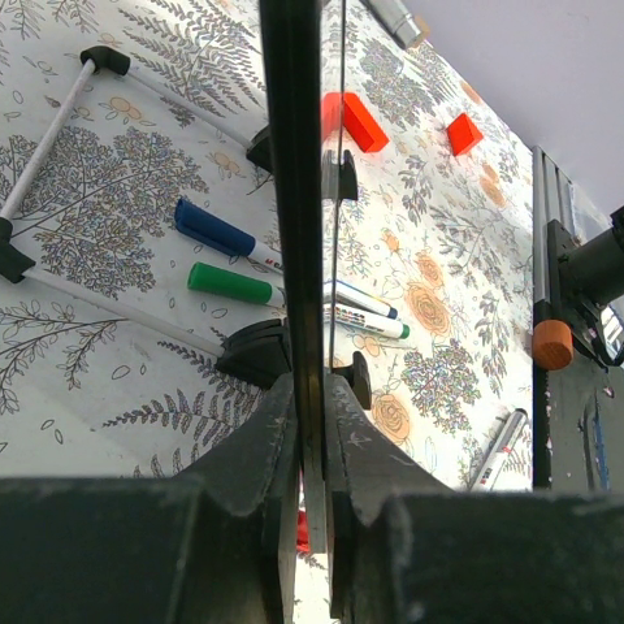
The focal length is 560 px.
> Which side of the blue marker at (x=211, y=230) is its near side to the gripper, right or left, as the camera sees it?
right
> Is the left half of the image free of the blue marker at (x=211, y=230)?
no
